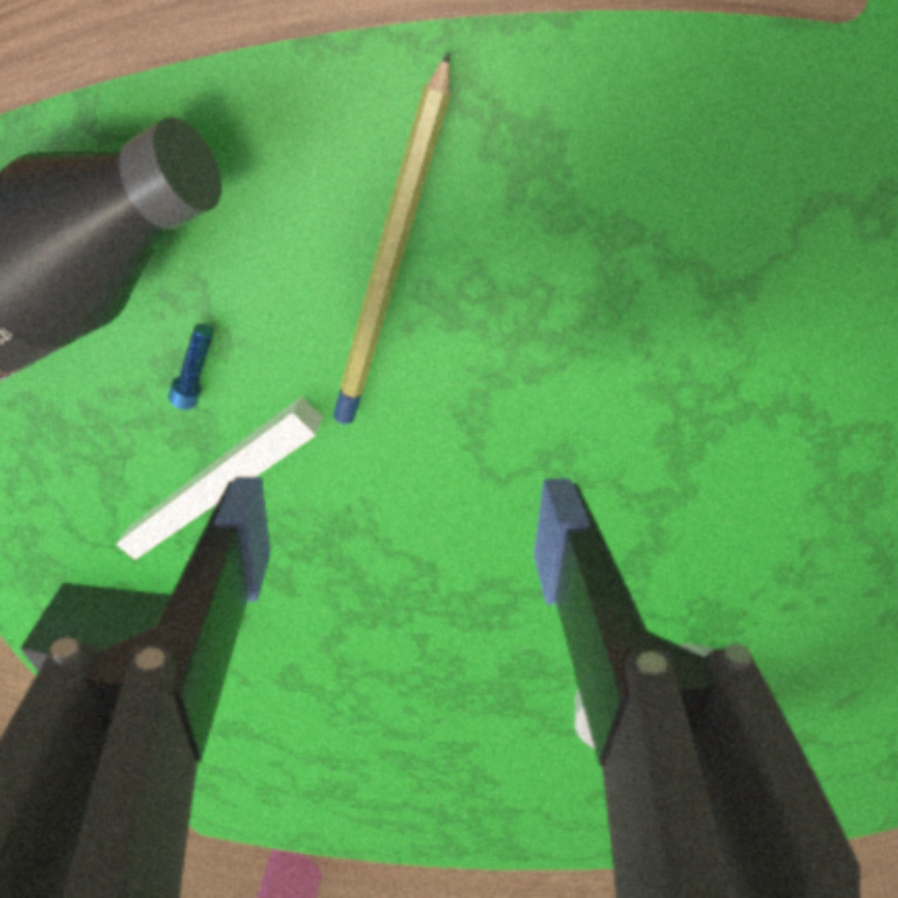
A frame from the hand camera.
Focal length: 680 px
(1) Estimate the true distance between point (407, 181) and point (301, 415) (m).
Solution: 0.096
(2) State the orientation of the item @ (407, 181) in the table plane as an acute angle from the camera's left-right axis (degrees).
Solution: 72
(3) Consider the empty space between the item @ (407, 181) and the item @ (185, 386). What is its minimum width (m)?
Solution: 0.050
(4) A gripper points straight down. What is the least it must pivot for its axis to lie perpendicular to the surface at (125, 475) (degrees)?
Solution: 0
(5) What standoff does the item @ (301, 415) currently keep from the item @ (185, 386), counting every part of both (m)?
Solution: 0.024
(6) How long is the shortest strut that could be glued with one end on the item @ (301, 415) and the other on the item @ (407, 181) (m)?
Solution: 0.007
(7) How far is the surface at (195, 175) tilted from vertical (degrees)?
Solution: 0
